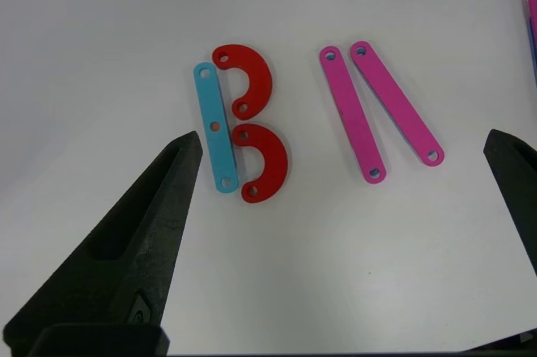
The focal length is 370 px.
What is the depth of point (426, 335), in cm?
31.1
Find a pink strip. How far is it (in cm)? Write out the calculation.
Position in the image: (413, 128)
Endpoints: (354, 43), (438, 164)
Size in pixels = √((438 - 354)² + (164 - 43)²) = 147 px
Real size ≈ 13.2 cm
Depth = focal length × real size / size in pixels = 370 × 13.2 / 147 = 33.2 cm
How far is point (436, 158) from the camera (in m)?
0.319
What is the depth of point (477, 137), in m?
0.330
